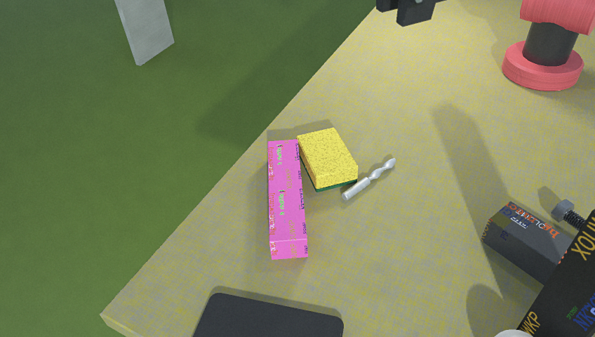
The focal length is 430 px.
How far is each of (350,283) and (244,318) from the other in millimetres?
123

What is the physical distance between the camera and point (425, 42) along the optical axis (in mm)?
881

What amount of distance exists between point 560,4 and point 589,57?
220 millimetres

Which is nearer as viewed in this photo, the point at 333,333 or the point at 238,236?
the point at 333,333

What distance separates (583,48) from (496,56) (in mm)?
173

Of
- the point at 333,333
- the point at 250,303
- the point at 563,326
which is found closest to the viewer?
the point at 563,326

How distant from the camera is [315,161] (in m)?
0.59

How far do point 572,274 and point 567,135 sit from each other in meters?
0.38

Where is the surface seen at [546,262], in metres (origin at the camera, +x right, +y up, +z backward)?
(0.262, -0.098, -0.455)

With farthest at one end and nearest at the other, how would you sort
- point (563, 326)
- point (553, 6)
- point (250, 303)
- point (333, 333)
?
point (553, 6) > point (250, 303) > point (333, 333) > point (563, 326)

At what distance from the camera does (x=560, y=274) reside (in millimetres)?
360

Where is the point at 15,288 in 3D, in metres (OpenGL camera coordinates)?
(-0.942, -0.403, -1.447)

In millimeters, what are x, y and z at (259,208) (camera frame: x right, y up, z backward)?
(-50, -53, -574)

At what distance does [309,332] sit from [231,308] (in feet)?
0.29

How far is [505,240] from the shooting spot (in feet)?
1.60

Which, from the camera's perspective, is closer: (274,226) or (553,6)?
(274,226)

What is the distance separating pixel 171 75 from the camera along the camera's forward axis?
7.891 ft

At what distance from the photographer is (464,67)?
80.5cm

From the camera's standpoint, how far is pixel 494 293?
47.0 cm

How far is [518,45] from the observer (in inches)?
30.96

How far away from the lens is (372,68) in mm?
818

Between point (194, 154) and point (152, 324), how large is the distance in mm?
1497
